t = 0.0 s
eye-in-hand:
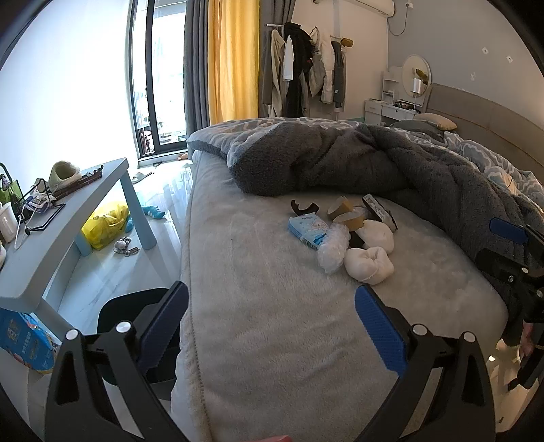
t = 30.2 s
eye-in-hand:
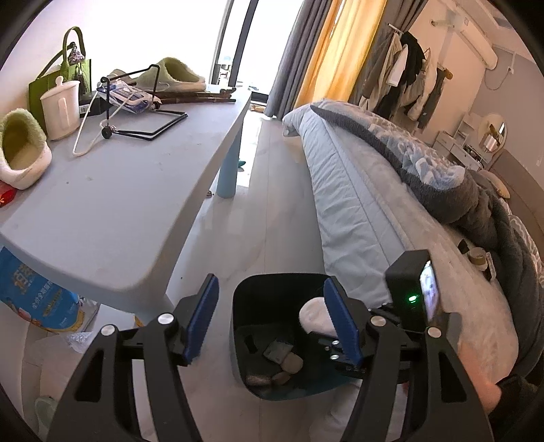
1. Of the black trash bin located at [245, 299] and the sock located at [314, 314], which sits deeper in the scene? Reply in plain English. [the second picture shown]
The black trash bin, I'd say.
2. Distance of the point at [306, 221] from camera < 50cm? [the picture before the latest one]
yes
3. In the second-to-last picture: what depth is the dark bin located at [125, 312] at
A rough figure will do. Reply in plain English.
It's 39cm away.
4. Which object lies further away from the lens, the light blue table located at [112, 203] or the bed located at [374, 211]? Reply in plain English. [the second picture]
The bed is more distant.
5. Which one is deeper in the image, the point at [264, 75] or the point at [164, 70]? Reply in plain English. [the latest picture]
The point at [264, 75] is further away.
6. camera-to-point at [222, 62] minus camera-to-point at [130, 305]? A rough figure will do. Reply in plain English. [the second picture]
The point at [222, 62] sits 146cm further back.
